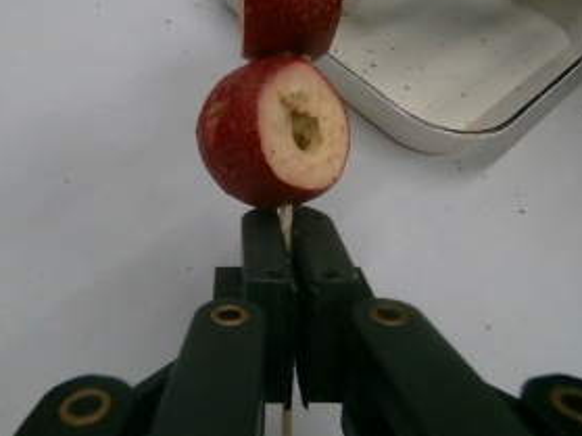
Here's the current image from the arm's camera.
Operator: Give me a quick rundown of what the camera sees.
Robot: A dark gripper is closed on a thin wooden skewer holding two pieces of red-skinned fruit, the nearer one showing a pale cut face with a hollow in it. Behind it is a white tray with a dark rim and some specks inside. Everything is over a plain white surface with a few crumbs on it.
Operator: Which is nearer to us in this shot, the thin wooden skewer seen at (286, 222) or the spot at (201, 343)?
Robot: The spot at (201, 343).
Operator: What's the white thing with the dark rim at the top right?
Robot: A shallow white tray
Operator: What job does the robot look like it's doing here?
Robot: It seems to be handling a fruit skewer, holding it by the stick.
